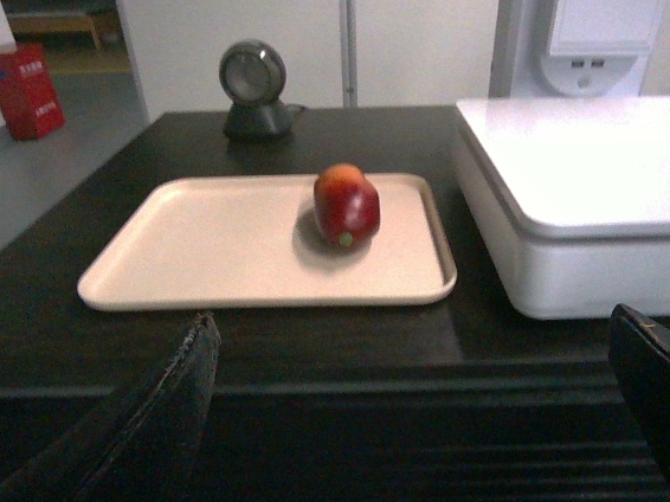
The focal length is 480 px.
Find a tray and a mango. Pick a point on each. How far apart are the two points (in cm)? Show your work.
Tray: at (191, 243), depth ≈ 44.7 cm
Mango: at (348, 208), depth ≈ 40.2 cm
Offset across the image ≈ 15.3 cm
Depth offset = 44.7 - 40.2 = 4.5 cm
Straight-line distance = √(offset across the image² + depth offset²) = √(15.3² + 4.5²) = 15.9 cm
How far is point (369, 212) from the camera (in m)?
0.410
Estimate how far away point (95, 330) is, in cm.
34.9
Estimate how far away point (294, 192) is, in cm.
53.4
